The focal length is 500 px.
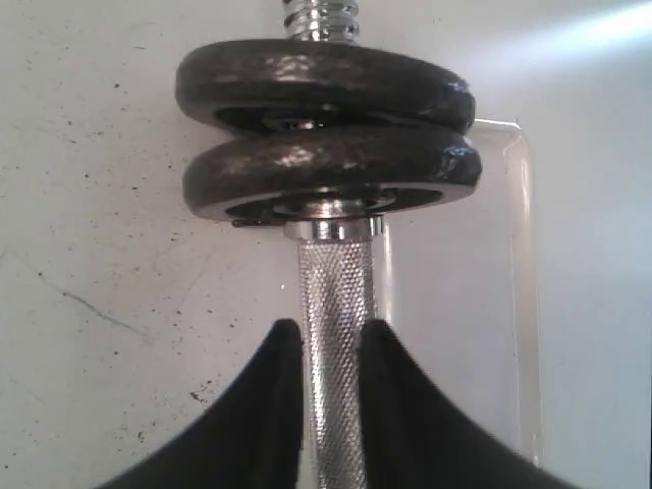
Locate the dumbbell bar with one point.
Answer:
(336, 286)

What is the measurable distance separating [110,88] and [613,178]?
0.509 metres

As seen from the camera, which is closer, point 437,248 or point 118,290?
point 118,290

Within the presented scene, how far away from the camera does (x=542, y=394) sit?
0.369 metres

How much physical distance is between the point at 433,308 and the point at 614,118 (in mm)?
383

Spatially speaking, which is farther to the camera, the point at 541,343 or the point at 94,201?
the point at 541,343

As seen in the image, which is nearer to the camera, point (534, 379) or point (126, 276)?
point (126, 276)

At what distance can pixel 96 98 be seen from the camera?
6.16 inches

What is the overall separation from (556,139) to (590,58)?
13.1 cm

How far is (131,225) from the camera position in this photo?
16.3 cm

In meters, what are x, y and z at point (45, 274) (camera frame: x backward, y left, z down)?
(-0.145, 0.080, 0.015)

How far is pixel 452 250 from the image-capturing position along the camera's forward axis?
0.298 m

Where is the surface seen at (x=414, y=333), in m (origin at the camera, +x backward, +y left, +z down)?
(-0.266, -0.048, 0.059)

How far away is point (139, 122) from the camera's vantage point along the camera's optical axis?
0.166m

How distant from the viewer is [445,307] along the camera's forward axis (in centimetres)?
28.9

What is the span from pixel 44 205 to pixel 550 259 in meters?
0.357

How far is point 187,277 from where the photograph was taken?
0.579ft

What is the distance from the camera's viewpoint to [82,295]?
151 millimetres
